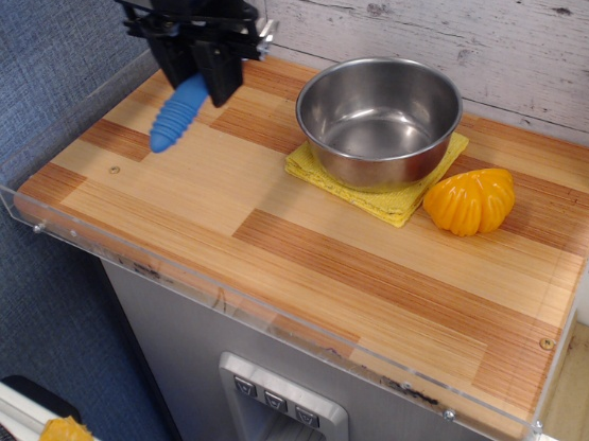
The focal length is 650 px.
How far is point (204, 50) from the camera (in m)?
0.373
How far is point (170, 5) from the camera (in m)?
0.364
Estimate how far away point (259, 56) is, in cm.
37.1
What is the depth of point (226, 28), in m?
0.376
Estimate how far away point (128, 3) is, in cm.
38.5
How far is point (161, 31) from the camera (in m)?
0.389
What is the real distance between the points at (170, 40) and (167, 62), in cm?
1.4
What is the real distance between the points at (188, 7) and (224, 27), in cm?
2.3
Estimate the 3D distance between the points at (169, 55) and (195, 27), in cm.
2.5
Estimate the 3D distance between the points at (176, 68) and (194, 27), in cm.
3.0
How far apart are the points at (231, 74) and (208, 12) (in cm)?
5.2
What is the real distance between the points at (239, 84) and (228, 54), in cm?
3.8
